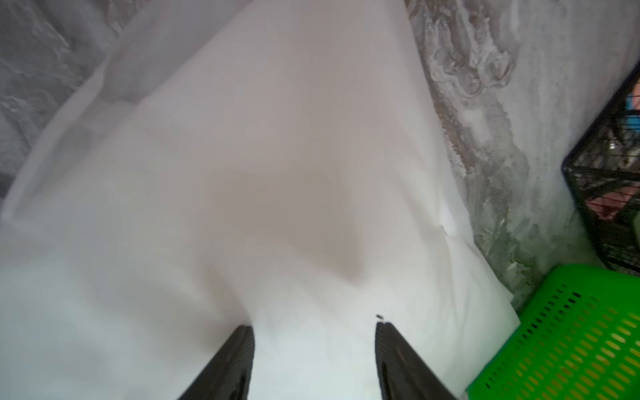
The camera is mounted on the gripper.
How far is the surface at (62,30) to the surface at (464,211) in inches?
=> 9.6 inches
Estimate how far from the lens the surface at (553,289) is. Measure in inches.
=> 9.6 inches
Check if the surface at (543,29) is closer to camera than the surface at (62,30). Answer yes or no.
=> no
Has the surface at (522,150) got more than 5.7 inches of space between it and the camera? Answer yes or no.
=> yes
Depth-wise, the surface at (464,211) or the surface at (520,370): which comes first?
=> the surface at (464,211)
